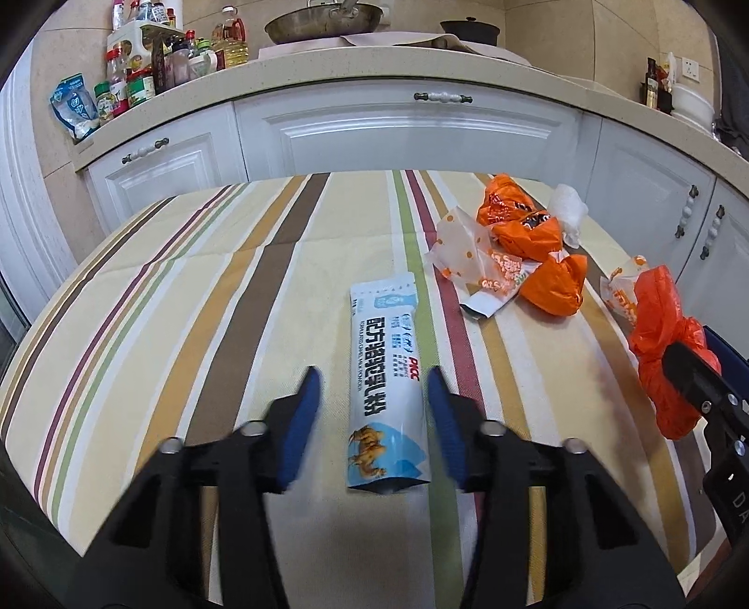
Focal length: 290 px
1. With the camera as the reference point, is the white tissue closer or farther than the blue-white packet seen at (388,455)?
farther
2. In terms of the image's left and right, which way does the blue-white packet go to reach the white tissue?
right
3. Going by the picture alone, is the blue-white packet up or down from the white tissue? One word.
down
4. Please say whether the blue-white packet is narrow enough for gripper fingers that open to 0.074 m. (yes/no)
Yes.
